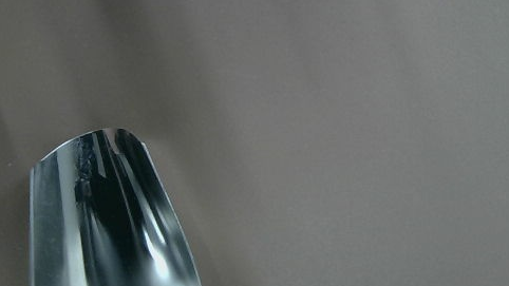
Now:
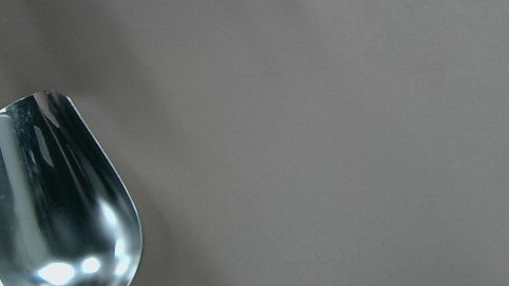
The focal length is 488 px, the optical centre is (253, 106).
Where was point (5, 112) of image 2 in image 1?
[69, 145]
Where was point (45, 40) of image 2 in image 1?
[123, 70]
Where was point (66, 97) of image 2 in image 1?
[136, 138]
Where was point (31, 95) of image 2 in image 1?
[99, 130]
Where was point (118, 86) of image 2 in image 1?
[193, 130]
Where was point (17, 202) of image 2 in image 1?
[68, 247]
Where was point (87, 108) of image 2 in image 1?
[155, 149]
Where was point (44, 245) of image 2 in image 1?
out of view
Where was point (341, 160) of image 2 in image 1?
[428, 251]
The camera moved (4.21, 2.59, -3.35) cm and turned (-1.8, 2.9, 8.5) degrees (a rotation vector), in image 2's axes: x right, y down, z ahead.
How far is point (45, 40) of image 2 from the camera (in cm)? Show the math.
Match in image 1: (123, 70)
Lens distortion: small
With the camera's turn undone = (123, 70) rotated by (1.8, -2.9, -8.5) degrees = (91, 76)
Parallax in x = 91 - 45 = 46 px
Pixels from centre = 91 - 253 = -162 px
Depth = (focal length * move right - pixels from centre * move ahead) / parallax = (488 * 4.21 - (-162) * (-3.35)) / 46 = (2054.48 - 542.7) / 46 = 1511.78 / 46 = 32.9 cm
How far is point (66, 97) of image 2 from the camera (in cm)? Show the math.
Match in image 1: (136, 138)
Lens distortion: small
With the camera's turn undone = (136, 138) rotated by (1.8, -2.9, -8.5) degrees = (115, 142)
Parallax in x = 115 - 66 = 49 px
Pixels from centre = 115 - 253 = -138 px
Depth = (focal length * move right - pixels from centre * move ahead) / parallax = (488 * 4.21 - (-138) * (-3.35)) / 49 = (2054.48 - 462.3) / 49 = 1592.18 / 49 = 32.5 cm
